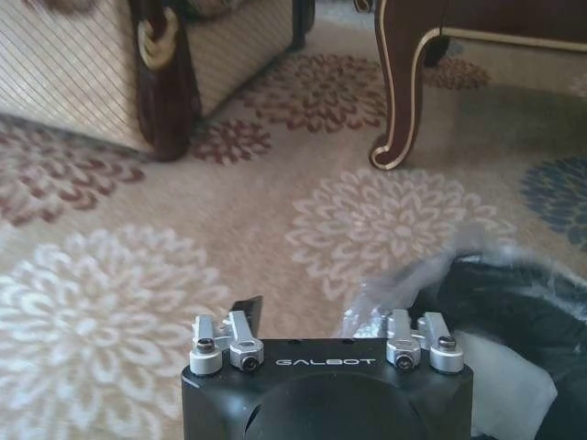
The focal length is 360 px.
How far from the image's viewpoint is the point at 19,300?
1.955 feet

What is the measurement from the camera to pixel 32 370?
51.3 cm

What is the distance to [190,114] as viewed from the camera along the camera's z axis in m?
0.865

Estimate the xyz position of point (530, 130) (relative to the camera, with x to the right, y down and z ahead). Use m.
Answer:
(0.657, -0.263, 0.993)

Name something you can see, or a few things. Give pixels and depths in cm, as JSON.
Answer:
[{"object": "table", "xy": [403, 82], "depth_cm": 71.2}]

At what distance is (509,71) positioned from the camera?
128.3 centimetres

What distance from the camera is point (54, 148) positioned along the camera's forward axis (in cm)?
91.8

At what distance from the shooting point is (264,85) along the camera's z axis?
118.7cm

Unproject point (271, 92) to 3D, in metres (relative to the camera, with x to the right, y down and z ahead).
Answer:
(-0.075, -0.425, 1.149)

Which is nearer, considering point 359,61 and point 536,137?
point 536,137

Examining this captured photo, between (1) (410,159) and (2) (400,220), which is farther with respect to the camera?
(1) (410,159)

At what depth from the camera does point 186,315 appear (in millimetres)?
577

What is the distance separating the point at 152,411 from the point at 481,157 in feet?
2.909

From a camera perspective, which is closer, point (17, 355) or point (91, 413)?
point (91, 413)

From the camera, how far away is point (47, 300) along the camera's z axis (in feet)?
1.957

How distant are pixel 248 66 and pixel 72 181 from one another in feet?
1.935

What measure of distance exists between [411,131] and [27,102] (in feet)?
2.873

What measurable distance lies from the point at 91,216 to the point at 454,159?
84.0 cm
